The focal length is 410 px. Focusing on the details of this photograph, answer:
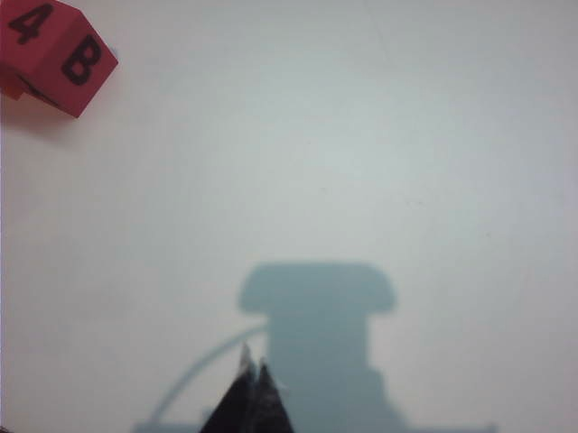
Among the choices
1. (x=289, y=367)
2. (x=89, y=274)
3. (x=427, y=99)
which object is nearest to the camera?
(x=289, y=367)

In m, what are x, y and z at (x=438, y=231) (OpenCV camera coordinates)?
(0.086, 0.010, 0.246)

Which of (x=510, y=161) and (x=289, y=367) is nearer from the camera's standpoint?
(x=289, y=367)

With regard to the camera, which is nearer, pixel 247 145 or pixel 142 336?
pixel 142 336

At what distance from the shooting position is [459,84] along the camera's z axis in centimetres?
27.4

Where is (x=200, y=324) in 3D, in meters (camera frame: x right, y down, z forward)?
(-0.055, 0.063, 0.239)

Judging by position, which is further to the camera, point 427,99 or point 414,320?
point 427,99

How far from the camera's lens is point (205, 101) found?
0.932 feet

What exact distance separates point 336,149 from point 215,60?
0.363 ft

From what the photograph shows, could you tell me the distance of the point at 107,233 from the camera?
260 millimetres

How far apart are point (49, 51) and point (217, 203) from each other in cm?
13.2

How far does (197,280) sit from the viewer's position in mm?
247

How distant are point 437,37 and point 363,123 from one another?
0.084 m

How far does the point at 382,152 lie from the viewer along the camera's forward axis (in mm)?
264

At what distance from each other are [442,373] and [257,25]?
0.852ft

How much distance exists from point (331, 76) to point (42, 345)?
9.75 inches

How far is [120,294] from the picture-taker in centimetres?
24.7

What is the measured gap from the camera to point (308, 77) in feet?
0.932

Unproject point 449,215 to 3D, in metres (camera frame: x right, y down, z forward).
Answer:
(0.093, 0.000, 0.248)

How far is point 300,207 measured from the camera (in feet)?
0.840

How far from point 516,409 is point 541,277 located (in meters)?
0.073

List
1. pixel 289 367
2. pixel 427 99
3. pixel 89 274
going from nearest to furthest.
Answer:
pixel 289 367
pixel 89 274
pixel 427 99

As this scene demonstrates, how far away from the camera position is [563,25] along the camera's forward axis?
283mm
